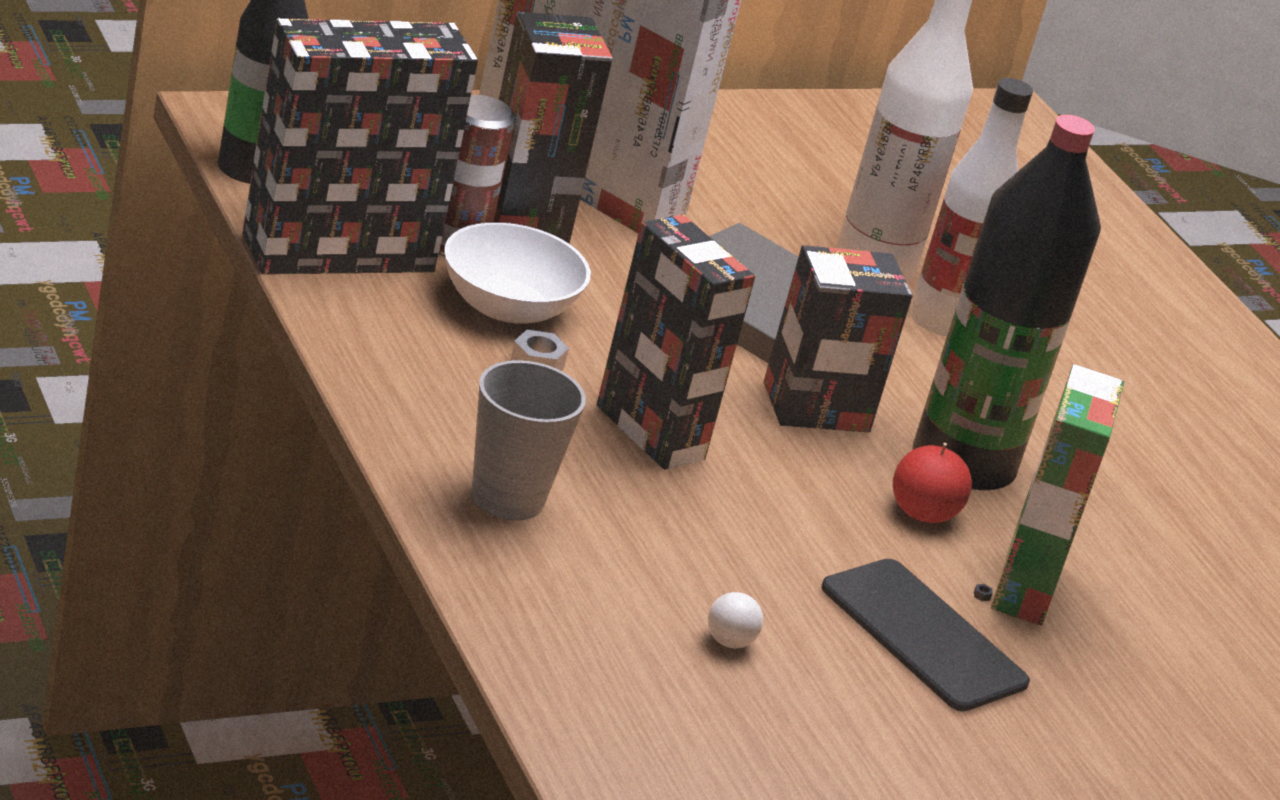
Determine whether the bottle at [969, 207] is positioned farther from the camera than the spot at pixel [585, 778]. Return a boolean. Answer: true
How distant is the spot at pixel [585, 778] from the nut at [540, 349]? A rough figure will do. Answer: Around 0.5 meters, point to point.
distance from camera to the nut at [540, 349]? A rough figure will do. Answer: Maybe 2.4 meters.
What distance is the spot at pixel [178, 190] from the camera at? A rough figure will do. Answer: Approximately 2.7 meters.
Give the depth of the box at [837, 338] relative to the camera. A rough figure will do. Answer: 2.3 meters from the camera.
